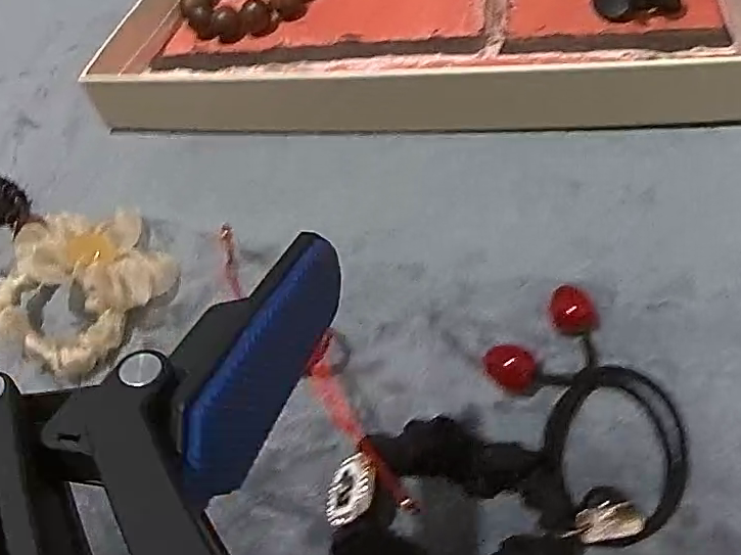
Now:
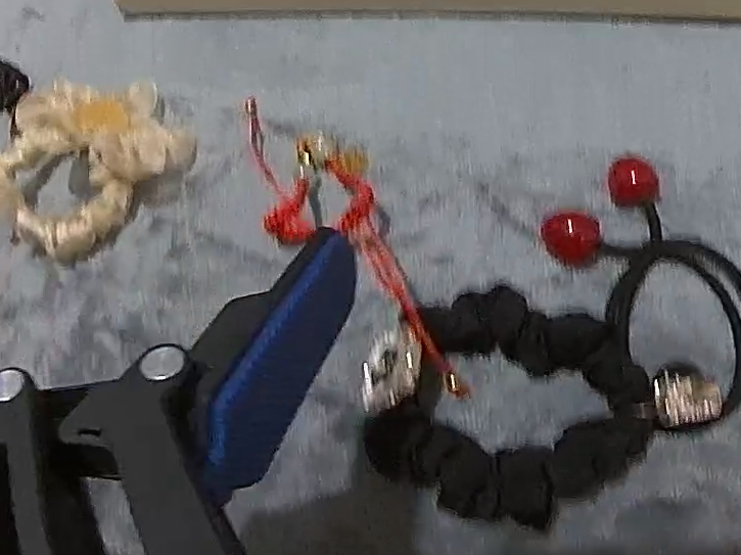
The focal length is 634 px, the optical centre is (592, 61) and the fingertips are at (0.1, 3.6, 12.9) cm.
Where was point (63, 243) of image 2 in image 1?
[67, 365]
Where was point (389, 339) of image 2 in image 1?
[348, 466]
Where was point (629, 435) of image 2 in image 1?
[560, 549]
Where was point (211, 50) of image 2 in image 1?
[189, 169]
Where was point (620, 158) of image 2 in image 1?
[561, 287]
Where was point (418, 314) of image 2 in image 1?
[372, 443]
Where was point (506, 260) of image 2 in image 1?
[453, 388]
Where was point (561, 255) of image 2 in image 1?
[503, 383]
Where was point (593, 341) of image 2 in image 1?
[528, 466]
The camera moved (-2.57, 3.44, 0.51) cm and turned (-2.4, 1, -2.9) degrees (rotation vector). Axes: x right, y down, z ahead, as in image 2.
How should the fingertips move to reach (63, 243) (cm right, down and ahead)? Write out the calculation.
Same point in image 1: (67, 365)
Lens distortion: too large to triangulate
Depth by eye ≈ 14.1 cm
Right of the camera ≈ -16.7 cm
Down from the camera ≈ 5.8 cm
Offset = (right, down, depth) - fingertips = (-16.7, 5.8, 14.1) - (0.1, 3.6, 12.9) = (-16.8, 2.2, 1.2) cm
Between the fingers? no
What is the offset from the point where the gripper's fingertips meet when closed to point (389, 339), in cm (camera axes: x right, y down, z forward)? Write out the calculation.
Same point in image 1: (348, 466)
Lens distortion: too large to triangulate
Depth by eye ≈ 14.0 cm
Right of the camera ≈ -5.0 cm
Down from the camera ≈ 6.9 cm
Offset = (right, down, depth) - fingertips = (-5.0, 6.9, 14.0) - (0.1, 3.6, 12.9) = (-5.1, 3.3, 1.1) cm
Between the fingers? no
